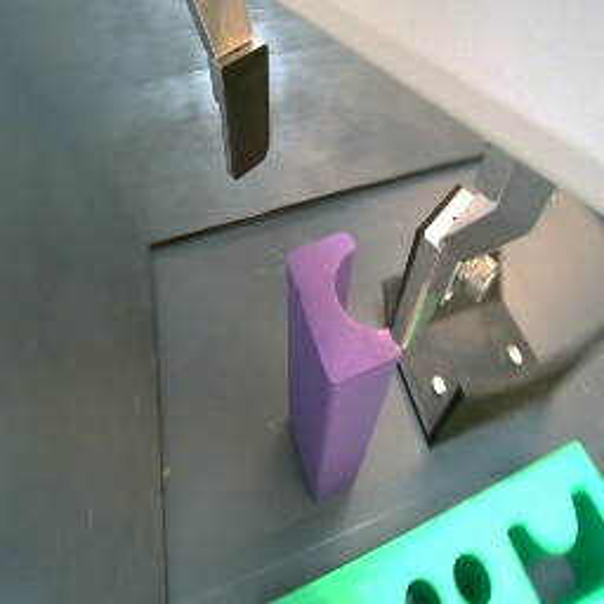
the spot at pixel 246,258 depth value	0.38 m
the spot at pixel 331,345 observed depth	0.16 m
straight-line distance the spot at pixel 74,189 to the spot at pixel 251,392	0.21 m
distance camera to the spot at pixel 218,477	0.28 m
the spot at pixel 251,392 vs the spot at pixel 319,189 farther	the spot at pixel 319,189
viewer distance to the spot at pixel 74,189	0.33 m
